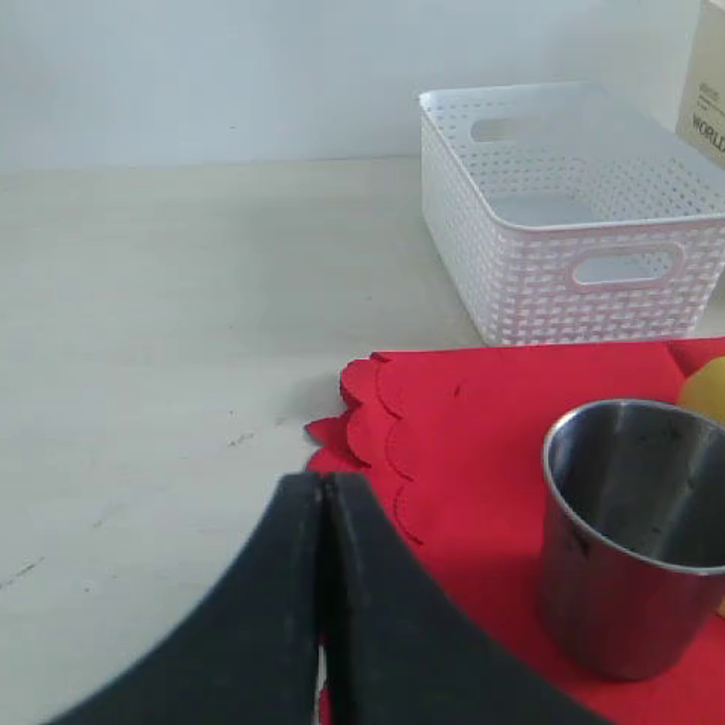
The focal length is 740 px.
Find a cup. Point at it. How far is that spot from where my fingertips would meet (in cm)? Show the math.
Where the fingertips would meet: at (331, 527), depth ≈ 12.0 cm
Cup: at (656, 530), depth ≈ 29.7 cm
Ahead = object depth - fingertip depth = 29.7 - 12.0 = 17.7 cm
Right of the fingertips ≈ 13.1 cm
Down from the fingertips ≈ 4.8 cm
Straight-line distance = sqrt(ahead^2 + right^2 + down^2) = sqrt(17.7^2 + 13.1^2 + 4.8^2) = 22.5 cm
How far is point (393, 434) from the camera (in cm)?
37.6
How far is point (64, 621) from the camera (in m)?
0.305
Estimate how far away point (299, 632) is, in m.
0.074
